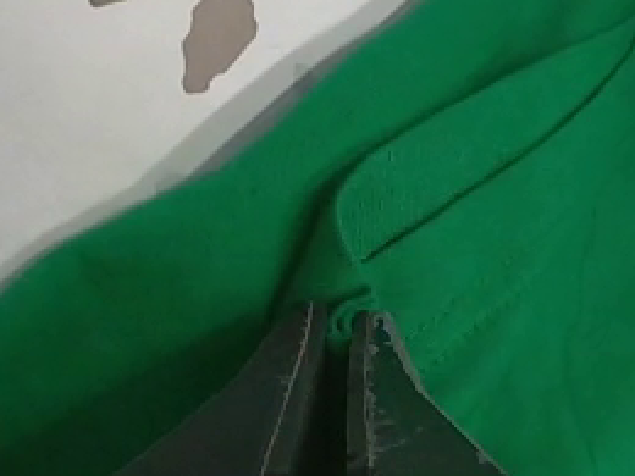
From the viewpoint of this shot, is the surface at (1,164) under 0.076 m away? (Y/N) N
i need the depth for the surface at (343,115) 0.164 m
distance camera the surface at (106,335) 0.136 m
Which lies at the greater depth: the surface at (306,218) or the surface at (28,228)? the surface at (306,218)
